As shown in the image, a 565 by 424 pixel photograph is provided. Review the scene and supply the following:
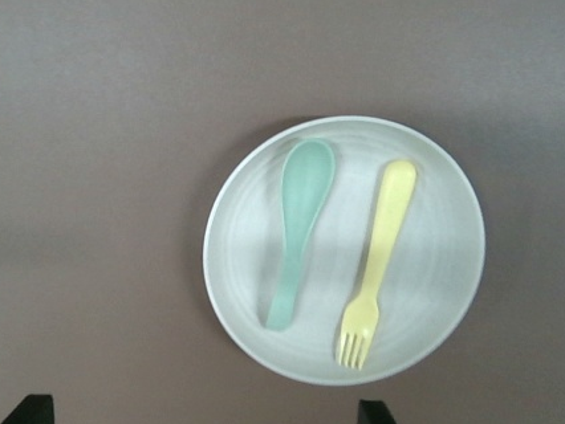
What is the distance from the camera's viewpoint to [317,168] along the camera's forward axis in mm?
358

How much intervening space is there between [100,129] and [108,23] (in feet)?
0.234

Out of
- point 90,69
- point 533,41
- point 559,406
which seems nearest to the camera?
point 90,69

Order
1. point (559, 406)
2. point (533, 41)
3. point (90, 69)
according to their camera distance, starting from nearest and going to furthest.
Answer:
1. point (90, 69)
2. point (533, 41)
3. point (559, 406)

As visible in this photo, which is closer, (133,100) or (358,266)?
(133,100)

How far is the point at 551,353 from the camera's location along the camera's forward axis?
427mm

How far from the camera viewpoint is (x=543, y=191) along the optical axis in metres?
0.397

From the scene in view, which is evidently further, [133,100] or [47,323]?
[47,323]

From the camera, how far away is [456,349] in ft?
1.379

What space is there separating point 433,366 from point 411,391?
0.027m

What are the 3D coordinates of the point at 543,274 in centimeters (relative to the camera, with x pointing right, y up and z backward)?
(20.1, -4.9, -41.2)

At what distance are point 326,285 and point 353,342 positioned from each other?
50 mm

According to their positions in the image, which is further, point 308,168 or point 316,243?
point 316,243

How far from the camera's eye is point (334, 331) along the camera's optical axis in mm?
405

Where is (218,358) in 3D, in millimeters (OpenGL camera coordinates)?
(-52, -117, -404)

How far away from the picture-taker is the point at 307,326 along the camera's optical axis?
402 mm

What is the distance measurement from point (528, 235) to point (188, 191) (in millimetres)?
258

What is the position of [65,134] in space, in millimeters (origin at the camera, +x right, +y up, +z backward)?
(-154, 55, -356)

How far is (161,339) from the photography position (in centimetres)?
39.6

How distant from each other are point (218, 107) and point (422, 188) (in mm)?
157

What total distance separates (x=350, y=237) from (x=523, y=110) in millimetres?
151

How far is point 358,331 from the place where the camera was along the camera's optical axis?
40.0cm

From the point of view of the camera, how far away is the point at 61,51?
344mm
